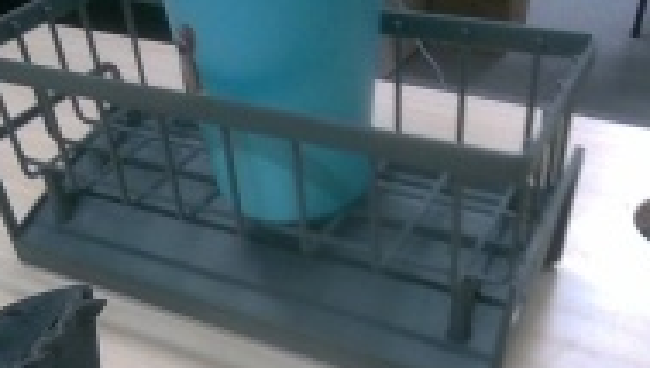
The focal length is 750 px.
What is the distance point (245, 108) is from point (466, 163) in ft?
0.239

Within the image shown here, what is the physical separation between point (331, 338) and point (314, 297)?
2.0 cm

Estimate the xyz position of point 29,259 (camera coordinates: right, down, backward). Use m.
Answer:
(-0.138, 0.036, -0.346)

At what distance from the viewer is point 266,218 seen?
0.284 meters

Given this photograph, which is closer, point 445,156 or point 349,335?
point 445,156

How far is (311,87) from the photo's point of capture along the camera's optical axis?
0.264 meters

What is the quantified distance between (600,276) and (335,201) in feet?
0.401

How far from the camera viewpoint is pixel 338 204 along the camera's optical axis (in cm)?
29.6

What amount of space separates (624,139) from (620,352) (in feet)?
0.547

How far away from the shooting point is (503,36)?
0.280 meters

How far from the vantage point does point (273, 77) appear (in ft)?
0.849

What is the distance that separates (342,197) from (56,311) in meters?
0.212

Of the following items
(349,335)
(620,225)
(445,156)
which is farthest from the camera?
(620,225)

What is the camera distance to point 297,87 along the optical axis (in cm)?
26.2

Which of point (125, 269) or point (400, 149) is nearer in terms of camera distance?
point (400, 149)

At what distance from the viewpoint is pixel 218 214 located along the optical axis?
328 millimetres

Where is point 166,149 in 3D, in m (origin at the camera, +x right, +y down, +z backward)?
(-0.067, -0.014, -0.321)

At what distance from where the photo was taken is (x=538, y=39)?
0.273 meters

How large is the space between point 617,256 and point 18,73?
25.8cm

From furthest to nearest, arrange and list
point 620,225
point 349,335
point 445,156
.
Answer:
point 620,225
point 349,335
point 445,156

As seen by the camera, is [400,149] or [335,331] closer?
[400,149]

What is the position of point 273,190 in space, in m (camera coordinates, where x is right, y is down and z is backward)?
(-0.019, 0.003, -0.275)

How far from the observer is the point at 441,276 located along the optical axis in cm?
28.5
